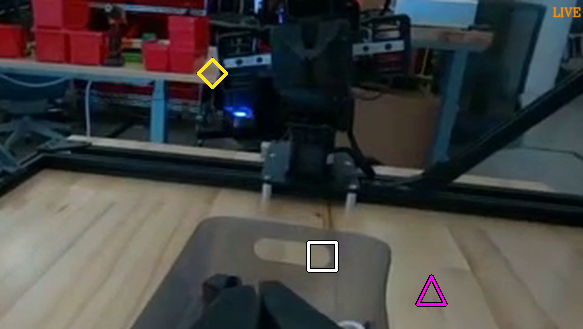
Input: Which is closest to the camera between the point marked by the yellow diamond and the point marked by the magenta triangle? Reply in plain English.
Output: The nearer one is the point marked by the magenta triangle.
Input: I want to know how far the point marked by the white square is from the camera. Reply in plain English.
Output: Close to 57.4cm.
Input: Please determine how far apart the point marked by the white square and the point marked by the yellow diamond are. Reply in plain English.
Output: 166.4cm
